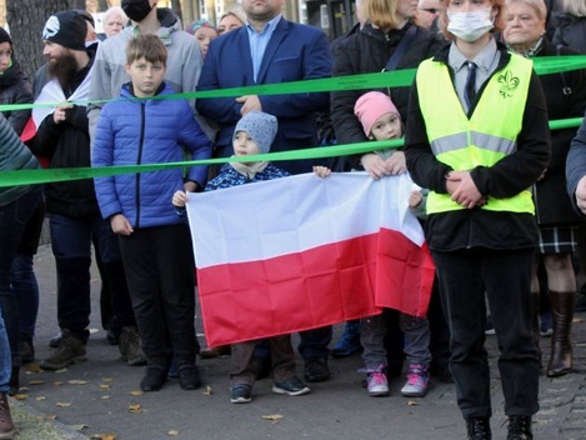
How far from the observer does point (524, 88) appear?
584 cm

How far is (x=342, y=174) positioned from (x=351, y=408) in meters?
1.29

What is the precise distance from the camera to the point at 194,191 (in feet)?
25.8

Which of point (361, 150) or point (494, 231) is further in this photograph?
point (361, 150)

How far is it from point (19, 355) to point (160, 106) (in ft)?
5.72

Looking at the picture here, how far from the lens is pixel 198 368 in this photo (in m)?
8.28

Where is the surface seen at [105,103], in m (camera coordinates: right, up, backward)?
(-1.11, 0.69, -8.11)

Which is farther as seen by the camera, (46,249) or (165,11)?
(46,249)

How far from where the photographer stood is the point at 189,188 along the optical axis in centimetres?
788

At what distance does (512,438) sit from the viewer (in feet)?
19.4

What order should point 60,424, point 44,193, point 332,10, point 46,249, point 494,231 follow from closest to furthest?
1. point 494,231
2. point 60,424
3. point 44,193
4. point 46,249
5. point 332,10

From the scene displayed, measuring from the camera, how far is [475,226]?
5.83 m

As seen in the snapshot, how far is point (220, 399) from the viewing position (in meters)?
7.70

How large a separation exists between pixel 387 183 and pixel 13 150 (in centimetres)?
215

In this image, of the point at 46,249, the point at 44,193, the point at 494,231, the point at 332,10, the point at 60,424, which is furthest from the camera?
the point at 332,10

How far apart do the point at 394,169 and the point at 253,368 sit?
138 centimetres

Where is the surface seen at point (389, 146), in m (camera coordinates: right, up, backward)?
(0.52, 0.40, -7.49)

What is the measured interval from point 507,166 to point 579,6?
2.70m

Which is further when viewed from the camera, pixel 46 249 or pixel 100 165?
pixel 46 249

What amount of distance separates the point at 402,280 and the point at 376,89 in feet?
3.55

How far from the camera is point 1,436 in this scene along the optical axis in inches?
264

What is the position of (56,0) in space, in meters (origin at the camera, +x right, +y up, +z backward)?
(-2.30, 2.13, -13.36)

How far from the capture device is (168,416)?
24.3 feet
